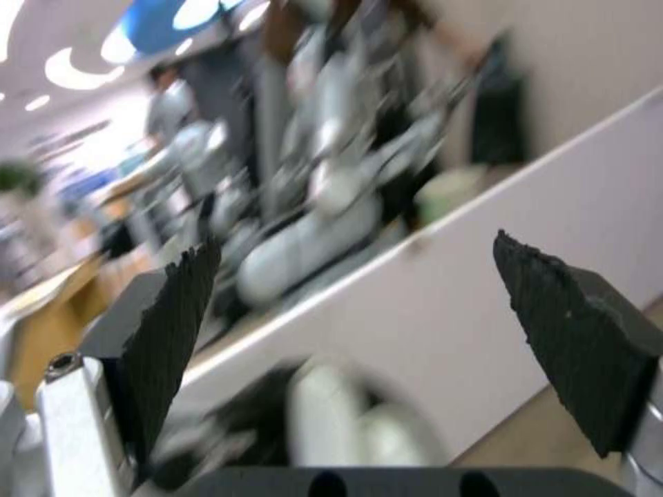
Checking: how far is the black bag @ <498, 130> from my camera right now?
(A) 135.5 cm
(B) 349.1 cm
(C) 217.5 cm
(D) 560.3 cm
(A) 135.5 cm
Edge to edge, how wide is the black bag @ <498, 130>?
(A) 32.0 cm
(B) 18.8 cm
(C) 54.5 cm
(B) 18.8 cm
